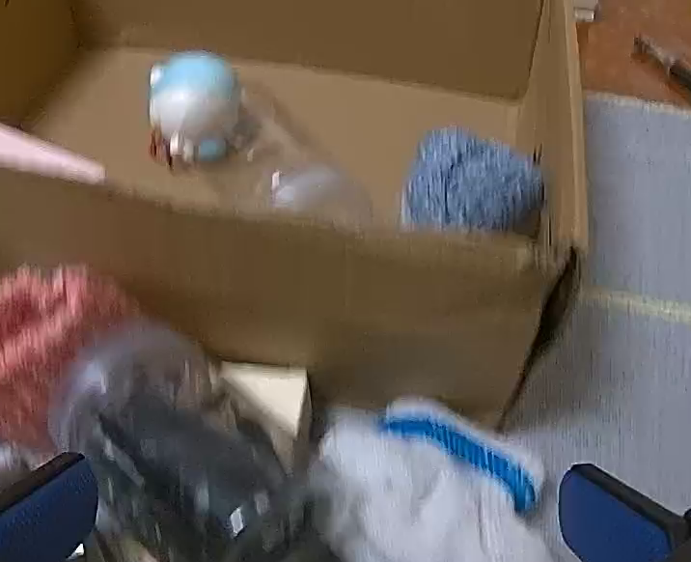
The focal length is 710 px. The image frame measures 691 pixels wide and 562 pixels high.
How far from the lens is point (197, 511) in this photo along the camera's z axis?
0.172 meters

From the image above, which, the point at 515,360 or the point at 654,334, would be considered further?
the point at 654,334

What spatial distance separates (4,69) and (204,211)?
24.3cm

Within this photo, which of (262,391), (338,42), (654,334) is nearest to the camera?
(262,391)

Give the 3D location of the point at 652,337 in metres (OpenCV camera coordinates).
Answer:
(0.133, 0.024, 0.290)

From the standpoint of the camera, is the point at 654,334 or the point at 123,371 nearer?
the point at 123,371

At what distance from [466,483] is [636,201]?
200mm

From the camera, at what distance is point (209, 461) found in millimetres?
175

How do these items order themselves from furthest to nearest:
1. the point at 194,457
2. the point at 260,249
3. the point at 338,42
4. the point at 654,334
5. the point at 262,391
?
the point at 338,42, the point at 654,334, the point at 262,391, the point at 260,249, the point at 194,457

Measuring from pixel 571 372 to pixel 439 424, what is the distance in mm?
78

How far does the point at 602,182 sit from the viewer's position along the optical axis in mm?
352

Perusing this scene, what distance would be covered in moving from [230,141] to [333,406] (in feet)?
0.519

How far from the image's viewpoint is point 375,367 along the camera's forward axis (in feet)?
0.765

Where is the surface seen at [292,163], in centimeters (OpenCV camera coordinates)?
(-2.6, -5.8, 35.5)

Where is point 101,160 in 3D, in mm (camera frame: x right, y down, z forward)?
(-127, -63, 357)

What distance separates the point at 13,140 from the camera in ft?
1.013

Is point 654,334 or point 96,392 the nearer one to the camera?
point 96,392

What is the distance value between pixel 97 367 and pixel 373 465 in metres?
0.084

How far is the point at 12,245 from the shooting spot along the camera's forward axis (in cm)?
22.6

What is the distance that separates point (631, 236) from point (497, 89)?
0.115 metres

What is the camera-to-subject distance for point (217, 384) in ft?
0.689

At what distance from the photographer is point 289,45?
0.399 m

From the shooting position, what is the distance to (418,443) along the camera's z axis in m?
0.221
